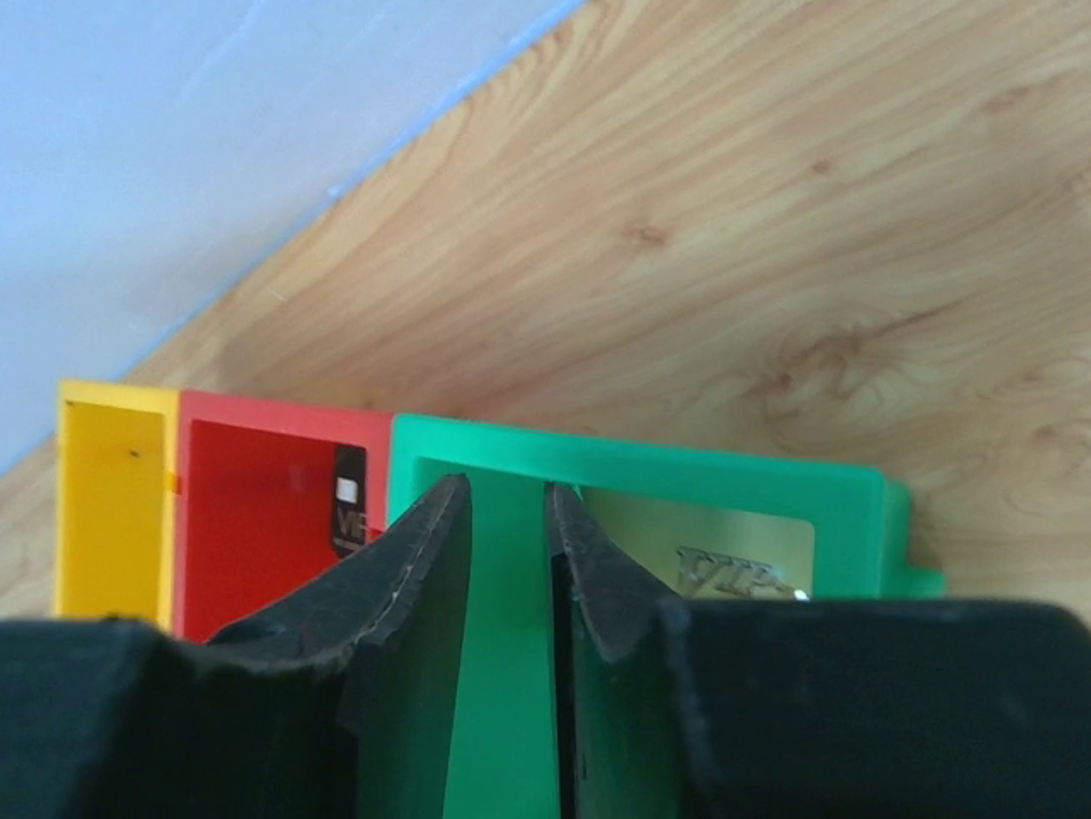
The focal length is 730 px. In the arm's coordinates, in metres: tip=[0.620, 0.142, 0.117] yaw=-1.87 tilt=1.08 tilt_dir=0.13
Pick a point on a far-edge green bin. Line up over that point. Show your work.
Far-edge green bin: pixel (636, 464)
Where the gripper would land: (710, 476)
Error right in the image ≈ 0.021 m (measured in the arm's xy plane; from this camera angle, the point appears left of the landing spot)
Error up in the image ≈ 0.006 m
Image right, in the arm's axes = (cos(yaw), sin(yaw)) = (cos(-1.87), sin(-1.87)) = (-0.295, -0.956)
Image up, in the arm's axes = (-sin(yaw), cos(yaw)) = (0.956, -0.295)
Move = error right · image right + error up · image up = 0.021 · (-0.295, -0.956) + 0.006 · (0.956, -0.295) = (0.000, -0.022) m
Target = tip + move = (0.620, 0.142) + (0.000, -0.022) = (0.620, 0.120) m
Distance to move = √(0.000² + (-0.022)²) = 0.022 m
Lined up already (within 0.02 m)? 0.022 ≥ 0.02, so no
